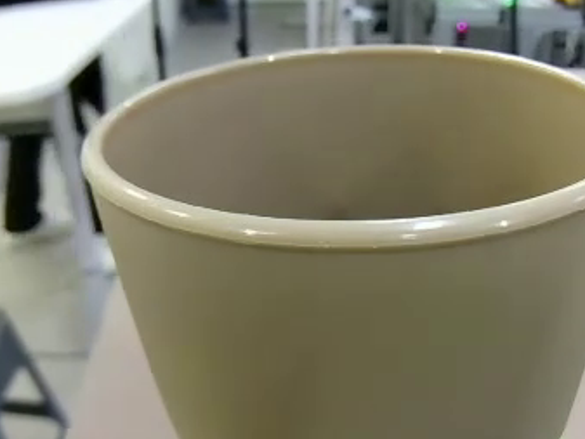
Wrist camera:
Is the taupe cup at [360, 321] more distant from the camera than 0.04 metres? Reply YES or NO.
YES
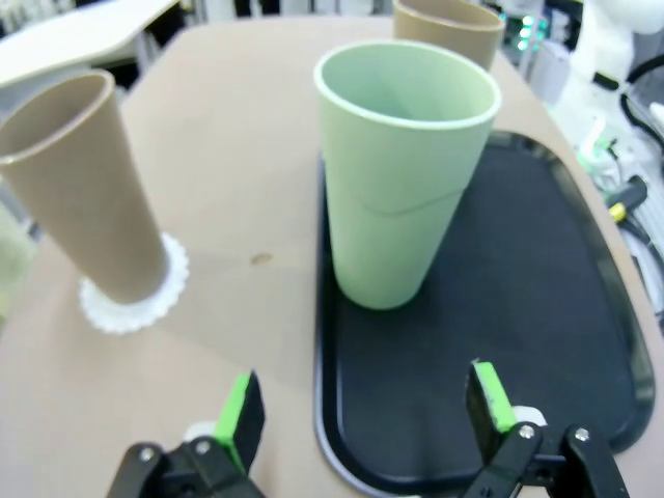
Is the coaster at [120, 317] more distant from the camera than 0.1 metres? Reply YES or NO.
YES
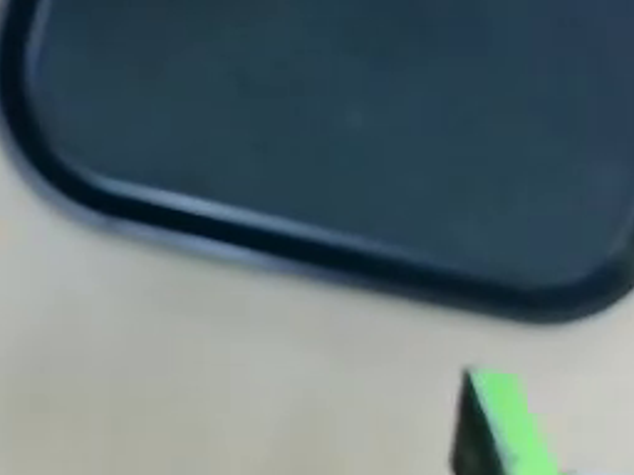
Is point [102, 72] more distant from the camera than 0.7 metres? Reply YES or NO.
NO
